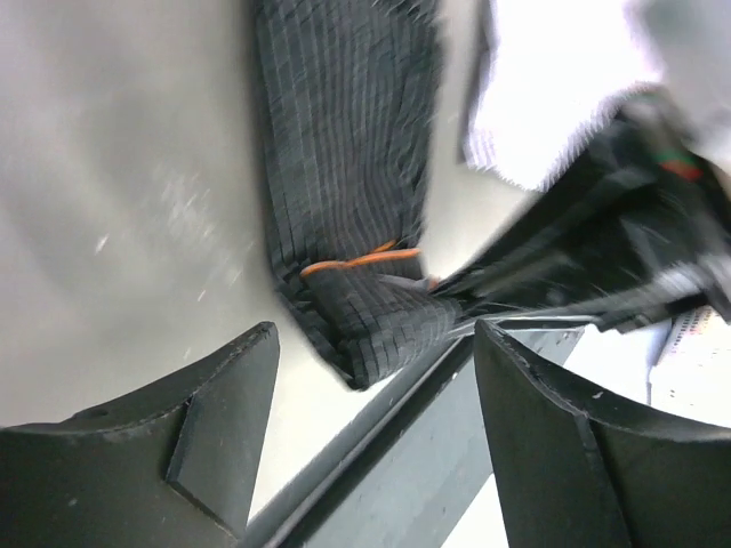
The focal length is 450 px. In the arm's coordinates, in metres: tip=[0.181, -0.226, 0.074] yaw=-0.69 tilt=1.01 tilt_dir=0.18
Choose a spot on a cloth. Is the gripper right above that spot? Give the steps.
Cloth: pixel (560, 63)
Where the gripper would land: (269, 302)
Offset right in the image ≈ 0.261 m
Offset up in the image ≈ 0.148 m
Image right, in the arm's axes = (cos(yaw), sin(yaw)) = (cos(-0.69), sin(-0.69)) = (0.771, -0.637)
Image up, in the arm's axes = (-sin(yaw), cos(yaw)) = (0.637, 0.771)
Move = offset right × image right + offset up × image up = 0.261 × (0.771, -0.637) + 0.148 × (0.637, 0.771) = (0.296, -0.052) m
New position = tip + move = (0.181, -0.226) + (0.296, -0.052) = (0.477, -0.278) m
Length of the move = √(0.296² + (-0.052)²) = 0.301 m
Lined up (within 0.02 m)? 0.301 ≥ 0.02, so no
